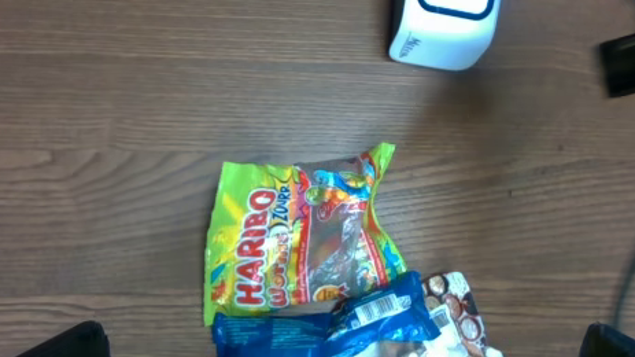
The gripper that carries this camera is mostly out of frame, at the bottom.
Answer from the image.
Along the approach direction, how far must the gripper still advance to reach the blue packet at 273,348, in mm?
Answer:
194 millimeters
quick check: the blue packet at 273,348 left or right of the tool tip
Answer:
left
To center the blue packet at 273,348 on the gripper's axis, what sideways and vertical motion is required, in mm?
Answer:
51 millimeters to the left; 199 millimeters down
